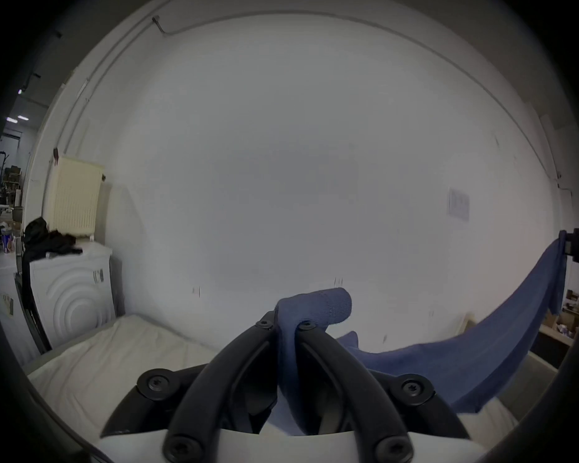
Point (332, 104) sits 70.6 cm from the camera.
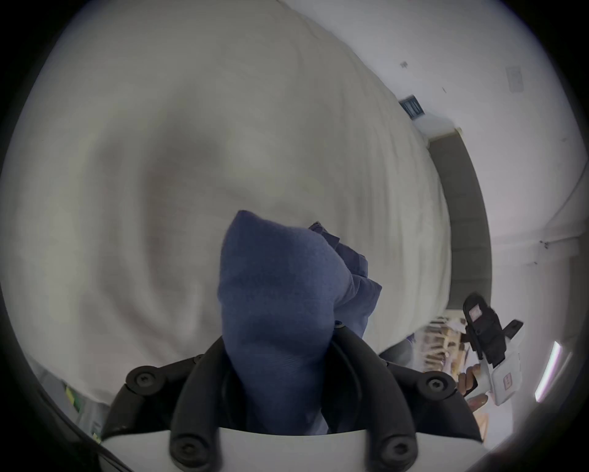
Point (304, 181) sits 18.6 cm from the camera.
